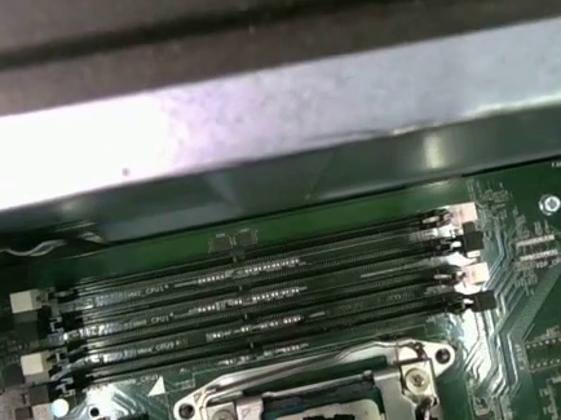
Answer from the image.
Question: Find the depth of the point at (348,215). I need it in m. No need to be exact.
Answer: 0.19

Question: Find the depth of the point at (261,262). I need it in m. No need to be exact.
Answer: 0.19

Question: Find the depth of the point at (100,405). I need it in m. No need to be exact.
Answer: 0.18

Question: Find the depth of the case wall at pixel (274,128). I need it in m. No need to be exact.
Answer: 0.04

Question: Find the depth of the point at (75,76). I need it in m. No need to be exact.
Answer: 0.04

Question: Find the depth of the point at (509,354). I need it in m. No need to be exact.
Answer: 0.19

